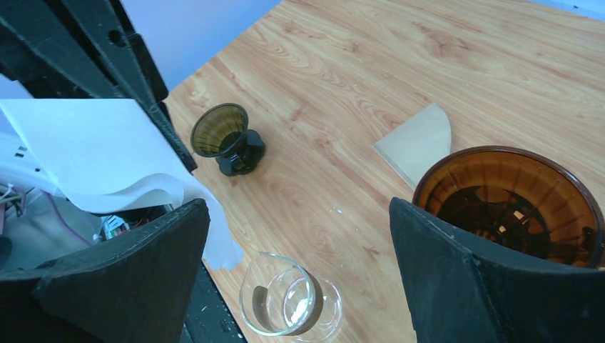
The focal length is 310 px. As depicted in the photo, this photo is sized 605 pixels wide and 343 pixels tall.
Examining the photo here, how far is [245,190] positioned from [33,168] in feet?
0.957

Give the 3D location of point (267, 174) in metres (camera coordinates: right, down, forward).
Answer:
(-0.054, 0.009, 0.526)

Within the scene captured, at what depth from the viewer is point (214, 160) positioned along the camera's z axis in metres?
0.581

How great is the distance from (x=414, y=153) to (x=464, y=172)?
0.223 meters

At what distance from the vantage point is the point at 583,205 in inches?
7.30

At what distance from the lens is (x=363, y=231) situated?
1.402ft

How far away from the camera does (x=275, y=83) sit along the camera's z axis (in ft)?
2.068

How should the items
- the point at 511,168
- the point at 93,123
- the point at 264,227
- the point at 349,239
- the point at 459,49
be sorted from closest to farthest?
the point at 93,123, the point at 511,168, the point at 349,239, the point at 264,227, the point at 459,49

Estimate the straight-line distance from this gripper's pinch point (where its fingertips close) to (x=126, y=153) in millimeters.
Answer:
85

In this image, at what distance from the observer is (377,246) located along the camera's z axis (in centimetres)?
41.2

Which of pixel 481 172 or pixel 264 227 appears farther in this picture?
pixel 264 227

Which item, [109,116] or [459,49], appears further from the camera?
[459,49]

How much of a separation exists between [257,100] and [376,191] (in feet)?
1.027

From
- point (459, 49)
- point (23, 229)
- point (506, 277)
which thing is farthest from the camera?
point (23, 229)

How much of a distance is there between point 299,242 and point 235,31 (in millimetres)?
595

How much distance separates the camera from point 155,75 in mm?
220

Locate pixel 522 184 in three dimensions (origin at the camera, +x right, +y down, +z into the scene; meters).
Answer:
(0.161, 0.010, 0.219)

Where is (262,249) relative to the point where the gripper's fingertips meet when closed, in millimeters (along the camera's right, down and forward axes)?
(-50, 103, 314)

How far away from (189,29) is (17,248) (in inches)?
23.72

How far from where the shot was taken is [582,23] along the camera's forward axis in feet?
1.552

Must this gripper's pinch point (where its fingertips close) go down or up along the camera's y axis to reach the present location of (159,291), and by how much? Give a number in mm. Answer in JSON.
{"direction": "down", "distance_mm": 21}

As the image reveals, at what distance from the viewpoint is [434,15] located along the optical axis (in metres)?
0.580

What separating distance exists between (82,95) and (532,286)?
0.225m

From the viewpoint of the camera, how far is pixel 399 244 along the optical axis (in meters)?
0.135

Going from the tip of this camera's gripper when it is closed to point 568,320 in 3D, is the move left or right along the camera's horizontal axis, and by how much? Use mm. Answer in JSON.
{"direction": "right", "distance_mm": 53}

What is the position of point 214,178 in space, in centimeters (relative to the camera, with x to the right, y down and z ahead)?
(-15.6, 1.6, 56.0)
